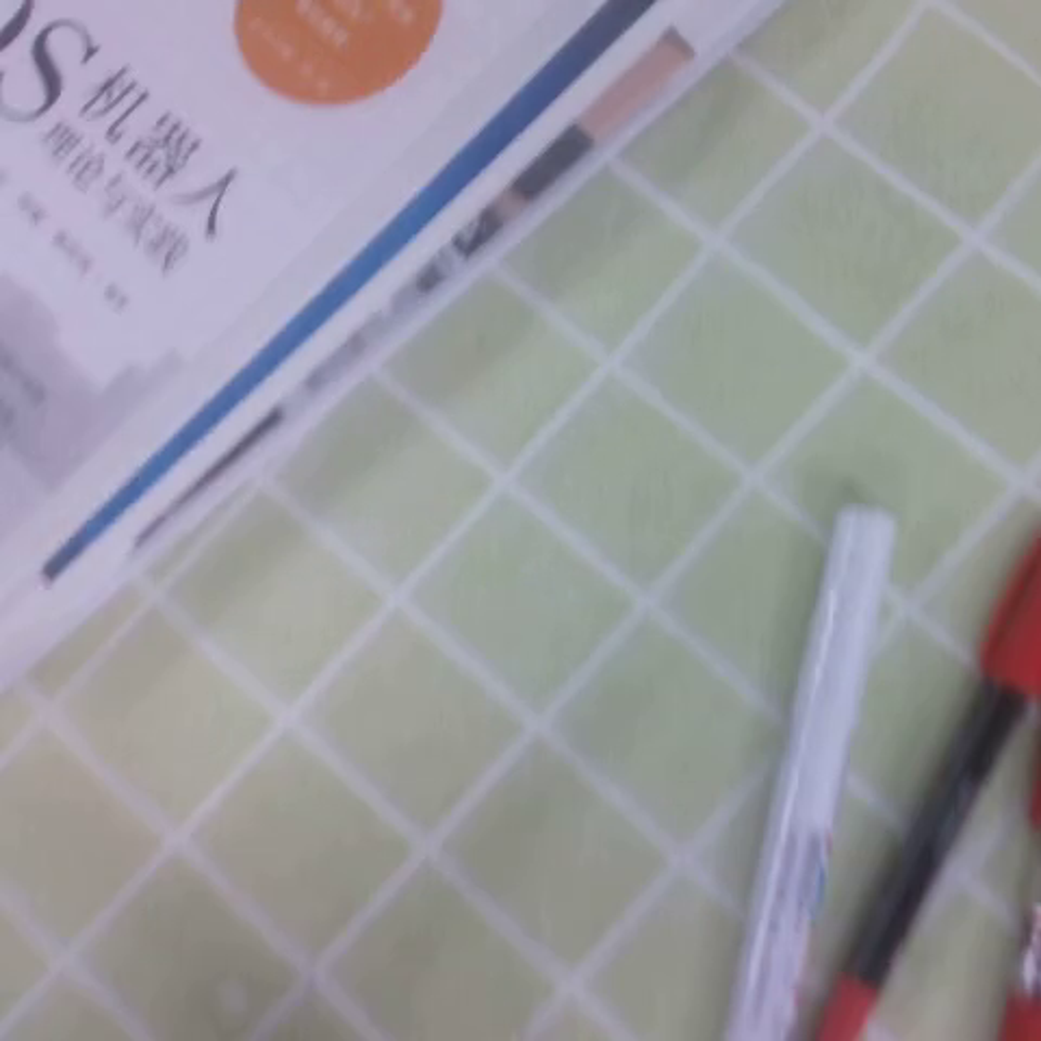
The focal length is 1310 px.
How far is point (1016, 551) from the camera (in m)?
0.301
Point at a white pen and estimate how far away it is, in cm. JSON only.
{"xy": [792, 868], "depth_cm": 29.7}
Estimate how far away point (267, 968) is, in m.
0.311
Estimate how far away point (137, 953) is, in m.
0.316
